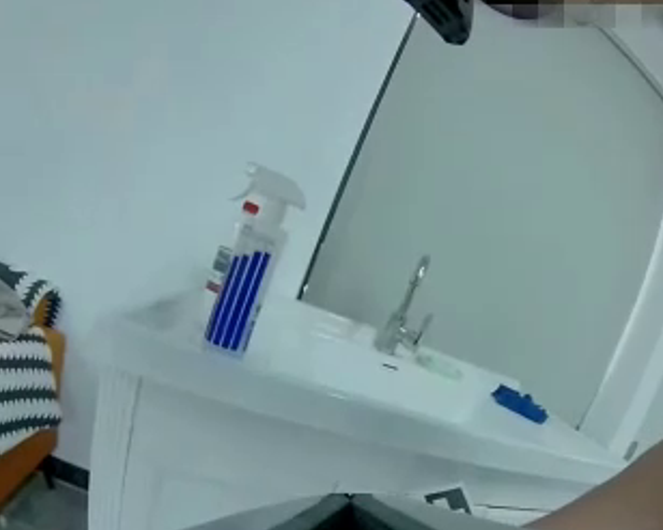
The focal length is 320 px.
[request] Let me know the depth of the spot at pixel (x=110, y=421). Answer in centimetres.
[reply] From the viewpoint of this photo, the spot at pixel (x=110, y=421) is 32.9 centimetres away.
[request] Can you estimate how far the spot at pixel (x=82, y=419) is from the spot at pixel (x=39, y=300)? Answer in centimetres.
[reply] Between the spot at pixel (x=39, y=300) and the spot at pixel (x=82, y=419), the distance is 37.1 centimetres.
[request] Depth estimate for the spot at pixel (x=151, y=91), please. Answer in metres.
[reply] In camera coordinates, the spot at pixel (x=151, y=91) has a depth of 0.761 metres.
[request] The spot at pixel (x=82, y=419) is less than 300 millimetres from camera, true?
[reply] no
